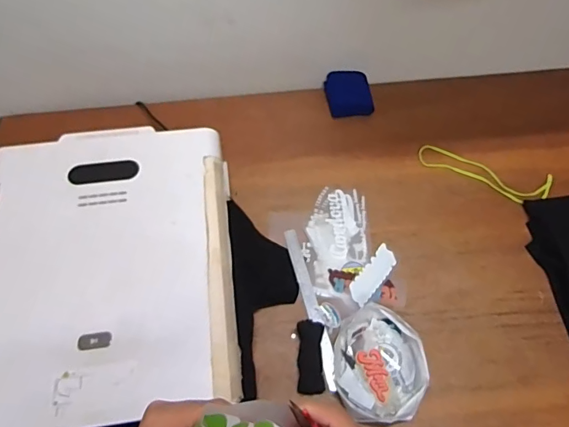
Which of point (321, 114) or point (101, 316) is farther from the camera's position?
point (321, 114)

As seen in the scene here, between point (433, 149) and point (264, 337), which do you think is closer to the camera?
point (264, 337)

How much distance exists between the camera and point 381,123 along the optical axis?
109.9 cm

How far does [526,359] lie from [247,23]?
0.930 m

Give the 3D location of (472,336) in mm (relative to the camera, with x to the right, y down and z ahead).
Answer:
(367, 240, 837)

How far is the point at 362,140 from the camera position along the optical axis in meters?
1.079

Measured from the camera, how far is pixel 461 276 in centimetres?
89.7

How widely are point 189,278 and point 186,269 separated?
16 mm

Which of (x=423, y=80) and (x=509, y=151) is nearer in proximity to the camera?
(x=509, y=151)

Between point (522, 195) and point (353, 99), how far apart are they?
463 mm

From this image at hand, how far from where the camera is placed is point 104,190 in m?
0.788

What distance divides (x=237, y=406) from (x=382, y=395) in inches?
21.50

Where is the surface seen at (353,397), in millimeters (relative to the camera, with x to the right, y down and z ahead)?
(123, 327, 767)

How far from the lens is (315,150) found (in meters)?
1.069

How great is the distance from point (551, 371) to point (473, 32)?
75.4 centimetres

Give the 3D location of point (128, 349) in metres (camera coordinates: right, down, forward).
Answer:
(-0.233, 0.203, 0.662)

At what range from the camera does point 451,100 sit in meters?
1.105

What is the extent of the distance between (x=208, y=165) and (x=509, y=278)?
2.143 feet

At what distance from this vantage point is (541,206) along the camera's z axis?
46.45 inches

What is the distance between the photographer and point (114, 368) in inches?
25.61

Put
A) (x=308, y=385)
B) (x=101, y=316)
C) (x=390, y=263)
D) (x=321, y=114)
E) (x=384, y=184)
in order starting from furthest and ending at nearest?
(x=321, y=114), (x=384, y=184), (x=390, y=263), (x=308, y=385), (x=101, y=316)

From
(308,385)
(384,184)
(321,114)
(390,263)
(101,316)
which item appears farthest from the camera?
(321,114)

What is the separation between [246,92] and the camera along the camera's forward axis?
45.45 inches
